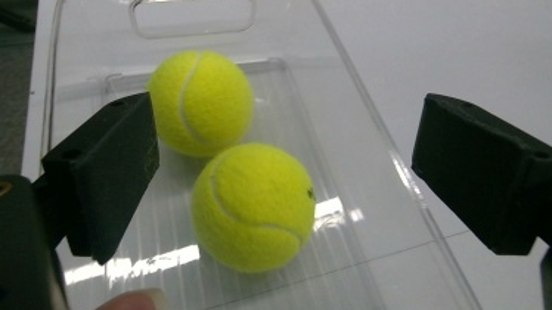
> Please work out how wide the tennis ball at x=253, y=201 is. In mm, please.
61 mm
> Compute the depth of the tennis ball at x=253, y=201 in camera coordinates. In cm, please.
14.8 cm
